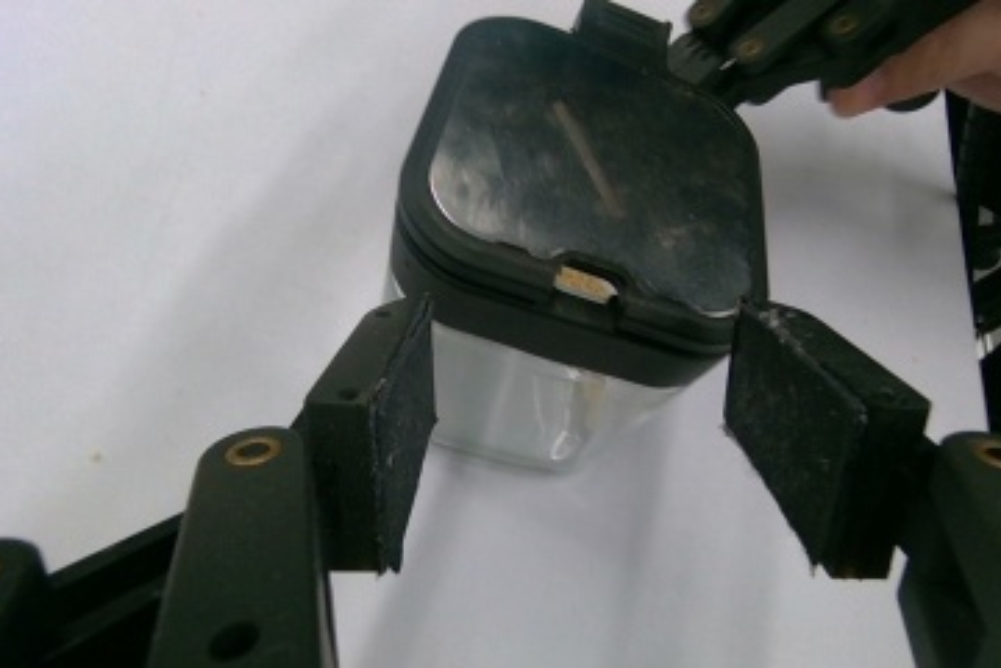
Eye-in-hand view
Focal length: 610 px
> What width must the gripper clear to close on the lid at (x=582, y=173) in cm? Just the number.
7.3
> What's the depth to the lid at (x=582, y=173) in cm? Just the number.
12.7
